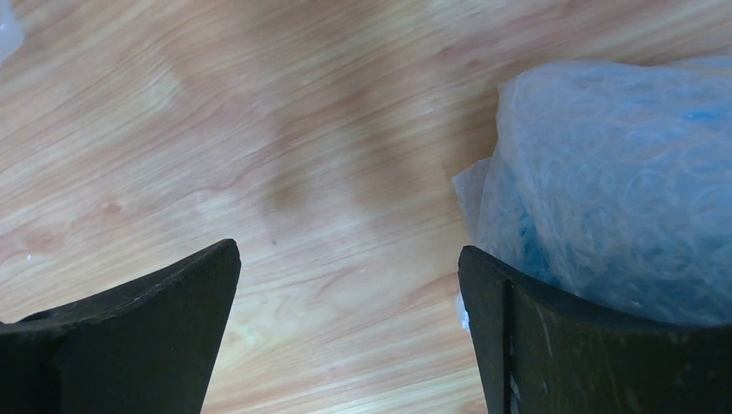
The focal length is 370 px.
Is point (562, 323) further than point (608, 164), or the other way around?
point (608, 164)

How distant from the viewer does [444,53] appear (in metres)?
0.134

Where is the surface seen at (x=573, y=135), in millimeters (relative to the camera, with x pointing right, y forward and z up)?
(64, 111, 21)

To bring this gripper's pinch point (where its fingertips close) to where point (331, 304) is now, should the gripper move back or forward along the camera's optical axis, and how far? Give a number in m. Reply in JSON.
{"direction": "forward", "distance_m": 0.037}

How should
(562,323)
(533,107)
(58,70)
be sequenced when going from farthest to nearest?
(58,70) → (533,107) → (562,323)

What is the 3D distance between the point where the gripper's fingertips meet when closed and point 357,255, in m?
0.025

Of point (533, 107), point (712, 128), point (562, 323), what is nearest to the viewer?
point (562, 323)

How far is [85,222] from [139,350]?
129 mm

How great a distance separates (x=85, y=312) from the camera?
7.7 cm

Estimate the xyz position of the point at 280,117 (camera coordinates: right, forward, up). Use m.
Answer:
(-0.033, 0.149, 0.035)

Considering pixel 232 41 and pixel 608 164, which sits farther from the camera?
pixel 232 41

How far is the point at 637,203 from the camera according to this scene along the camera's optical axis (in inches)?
3.63

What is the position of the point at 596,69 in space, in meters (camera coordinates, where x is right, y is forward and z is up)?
(0.077, 0.121, 0.045)

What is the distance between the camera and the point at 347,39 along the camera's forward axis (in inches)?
5.30

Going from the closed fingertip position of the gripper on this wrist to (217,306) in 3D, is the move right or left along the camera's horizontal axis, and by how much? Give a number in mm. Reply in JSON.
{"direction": "left", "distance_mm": 44}

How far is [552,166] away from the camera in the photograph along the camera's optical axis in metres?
0.113

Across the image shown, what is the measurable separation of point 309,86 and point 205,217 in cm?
7.9

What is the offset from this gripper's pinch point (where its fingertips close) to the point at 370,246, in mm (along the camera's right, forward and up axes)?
(10, 21, -1)

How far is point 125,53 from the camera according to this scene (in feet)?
0.471

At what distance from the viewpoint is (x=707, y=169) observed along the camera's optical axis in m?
0.087

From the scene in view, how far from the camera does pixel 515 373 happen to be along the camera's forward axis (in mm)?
93

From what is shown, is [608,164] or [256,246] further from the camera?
[256,246]

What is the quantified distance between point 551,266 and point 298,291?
118 millimetres

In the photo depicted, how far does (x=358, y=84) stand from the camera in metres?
0.141

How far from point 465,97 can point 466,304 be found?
0.254 feet

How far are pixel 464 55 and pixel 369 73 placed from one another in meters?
0.035

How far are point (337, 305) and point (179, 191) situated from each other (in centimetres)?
9.2
